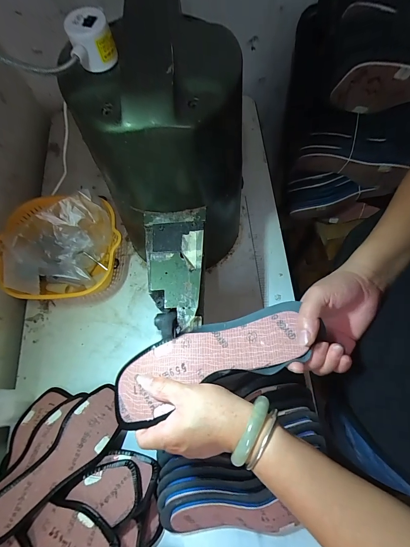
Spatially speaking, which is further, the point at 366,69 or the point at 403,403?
the point at 366,69

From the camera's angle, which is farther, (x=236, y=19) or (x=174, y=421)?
(x=236, y=19)

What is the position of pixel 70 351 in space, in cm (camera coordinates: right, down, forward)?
(-24.5, 14.5, 51.4)

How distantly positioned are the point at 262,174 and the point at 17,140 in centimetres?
52.7

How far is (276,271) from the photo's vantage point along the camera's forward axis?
0.556 metres

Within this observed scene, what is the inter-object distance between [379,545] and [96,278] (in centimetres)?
53.4

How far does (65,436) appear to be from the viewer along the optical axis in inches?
15.85

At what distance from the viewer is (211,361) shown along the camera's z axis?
30.2 cm

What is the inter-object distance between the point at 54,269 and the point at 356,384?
53.4 centimetres

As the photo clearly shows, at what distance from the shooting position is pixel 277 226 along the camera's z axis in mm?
600

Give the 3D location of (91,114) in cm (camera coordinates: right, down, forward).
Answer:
(-11.2, -15.6, 29.8)

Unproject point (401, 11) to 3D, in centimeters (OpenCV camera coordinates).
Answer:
(29.7, -39.0, 43.9)

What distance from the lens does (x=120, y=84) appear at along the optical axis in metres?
0.293

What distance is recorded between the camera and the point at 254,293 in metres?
0.537

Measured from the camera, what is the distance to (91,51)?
0.281 metres

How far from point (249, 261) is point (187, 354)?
302 millimetres

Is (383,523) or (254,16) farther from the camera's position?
(254,16)

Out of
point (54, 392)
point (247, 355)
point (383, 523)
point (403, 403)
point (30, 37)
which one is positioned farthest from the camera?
point (30, 37)

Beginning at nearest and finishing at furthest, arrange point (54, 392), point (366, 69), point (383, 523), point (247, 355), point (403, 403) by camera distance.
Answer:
point (383, 523)
point (247, 355)
point (403, 403)
point (366, 69)
point (54, 392)

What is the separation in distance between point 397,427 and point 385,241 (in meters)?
0.261

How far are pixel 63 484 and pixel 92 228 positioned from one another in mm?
415

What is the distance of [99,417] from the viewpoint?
1.421 ft

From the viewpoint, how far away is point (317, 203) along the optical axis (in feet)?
2.101
